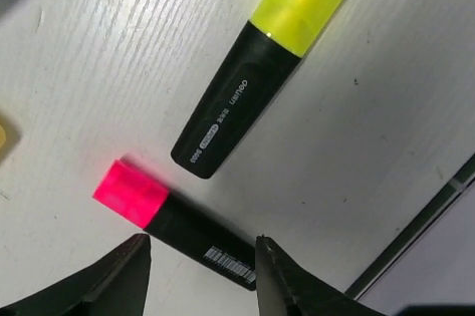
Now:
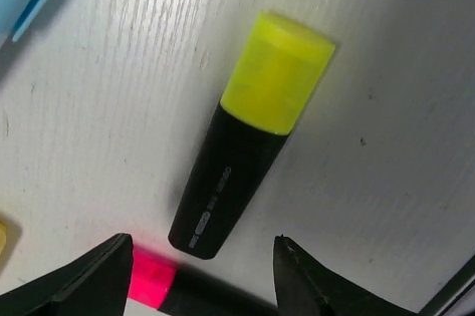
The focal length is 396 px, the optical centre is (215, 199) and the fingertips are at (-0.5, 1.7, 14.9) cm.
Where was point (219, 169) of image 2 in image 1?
[237, 81]
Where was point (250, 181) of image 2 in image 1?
[261, 97]
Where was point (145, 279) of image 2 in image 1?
[138, 194]
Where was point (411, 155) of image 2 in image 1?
[392, 100]
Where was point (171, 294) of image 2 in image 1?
[159, 216]
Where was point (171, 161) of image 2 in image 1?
[189, 77]
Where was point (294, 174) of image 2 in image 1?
[296, 104]
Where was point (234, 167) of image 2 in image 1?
[251, 80]
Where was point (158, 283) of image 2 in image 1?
[149, 202]
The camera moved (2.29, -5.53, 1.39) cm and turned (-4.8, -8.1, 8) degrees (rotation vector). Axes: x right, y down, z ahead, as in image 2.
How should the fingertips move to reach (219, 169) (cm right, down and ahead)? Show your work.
In image 1: (237, 81)
Lens distortion: small
With the camera's turn undone = (237, 81) rotated by (4.8, 8.1, -8) degrees = (275, 36)
Parallax in y = 36 - 169 = -133 px
Pixels from centre = 36 - 199 = -163 px
Depth = (focal length * move down - pixels from centre * move ahead) / parallax = (396 * (-5.53) - (-163) * 1.39) / (-133) = (-2189.88 - (-226.57)) / (-133) = -1963.31 / (-133) = 14.8 cm
Right of the camera = (x - centre x) * depth / focal length = (219 - 215) * 14.8 / 396 = 0.1 cm
Down from the camera = (y - centre y) * depth / focal length = (169 - 199) * 14.8 / 396 = -1.1 cm
Offset = (right, down, depth) - fingertips = (0.1, -1.1, 14.8) - (-0.5, 1.7, 14.9) = (0.6, -2.8, -0.1) cm
Is that point where the fingertips would close? no
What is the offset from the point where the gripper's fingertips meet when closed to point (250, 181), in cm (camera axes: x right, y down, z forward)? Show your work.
In image 1: (261, 97)
Lens distortion: small
With the camera's turn undone = (261, 97) rotated by (4.8, 8.1, -8) degrees = (303, 48)
Parallax in y = 48 - 181 = -133 px
Pixels from centre = 48 - 199 = -151 px
Depth = (focal length * move down - pixels from centre * move ahead) / parallax = (396 * (-5.53) - (-151) * 1.39) / (-133) = (-2189.88 - (-209.89)) / (-133) = -1979.99 / (-133) = 14.9 cm
Right of the camera = (x - centre x) * depth / focal length = (250 - 215) * 14.9 / 396 = 1.3 cm
Down from the camera = (y - centre y) * depth / focal length = (181 - 199) * 14.9 / 396 = -0.7 cm
Offset = (right, down, depth) - fingertips = (1.3, -0.7, 14.9) - (-0.5, 1.7, 14.9) = (1.8, -2.4, 0.0) cm
Is that point where the fingertips would close? no
